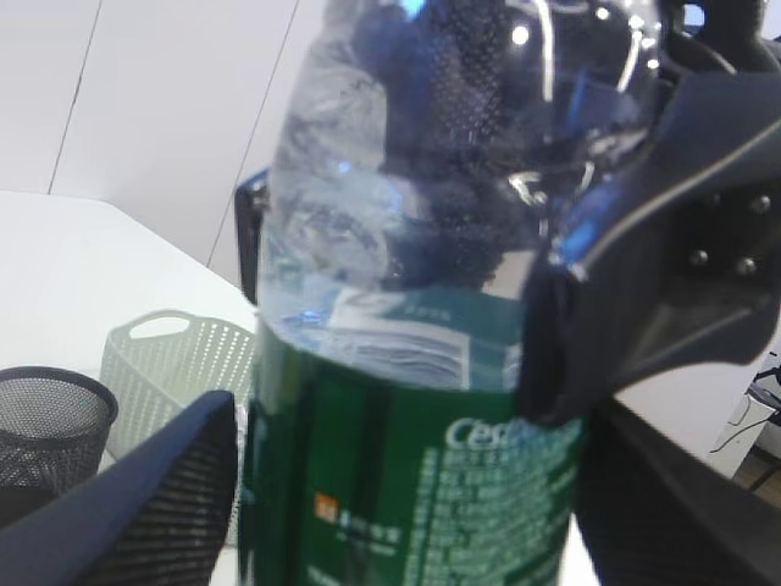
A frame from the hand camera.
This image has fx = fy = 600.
Question: What is the current distance between the fingertips and the green label at x=414, y=488? (Unit: m) Tell me briefly.
Answer: 0.037 m away.

